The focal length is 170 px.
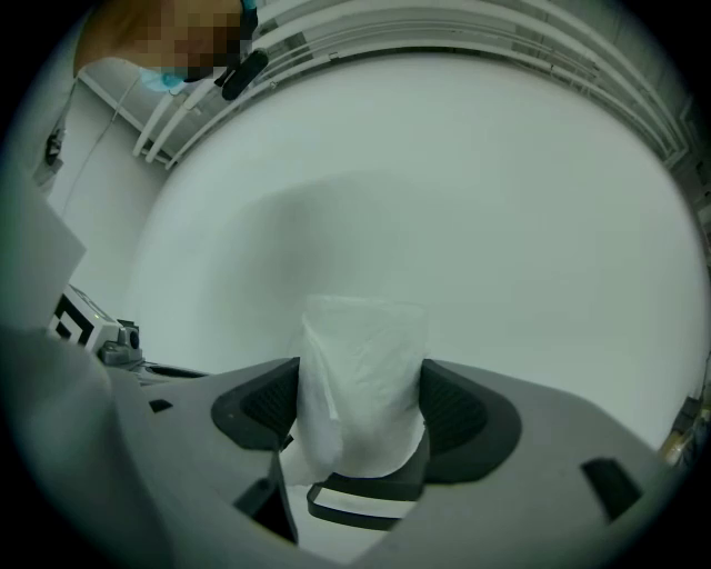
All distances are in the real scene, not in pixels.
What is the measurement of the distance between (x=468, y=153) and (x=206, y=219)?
2.038ft

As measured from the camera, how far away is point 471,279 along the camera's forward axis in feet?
0.560

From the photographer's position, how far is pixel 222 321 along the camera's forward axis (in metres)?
0.243

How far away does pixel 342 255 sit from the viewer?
8.50 inches

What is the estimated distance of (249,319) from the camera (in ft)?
0.750

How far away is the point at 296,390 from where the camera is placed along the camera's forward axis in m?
0.080

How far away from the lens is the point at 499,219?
17.7 cm

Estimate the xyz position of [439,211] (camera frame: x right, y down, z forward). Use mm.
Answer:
(106, -91, 200)

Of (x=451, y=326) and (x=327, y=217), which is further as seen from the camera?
(x=327, y=217)

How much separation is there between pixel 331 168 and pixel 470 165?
0.772 feet

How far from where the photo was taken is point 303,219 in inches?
9.80

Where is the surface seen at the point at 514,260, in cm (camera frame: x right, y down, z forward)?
(19.2, -2.5, 16.1)

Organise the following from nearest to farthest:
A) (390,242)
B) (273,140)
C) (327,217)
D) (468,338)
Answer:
(468,338) → (390,242) → (327,217) → (273,140)

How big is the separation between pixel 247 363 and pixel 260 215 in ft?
0.858

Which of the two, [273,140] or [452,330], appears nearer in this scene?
[452,330]

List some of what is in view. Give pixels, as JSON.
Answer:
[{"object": "dark holder bracket", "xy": [361, 499]}]

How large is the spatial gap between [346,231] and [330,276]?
6.5 cm

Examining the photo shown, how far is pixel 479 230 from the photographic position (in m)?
0.181
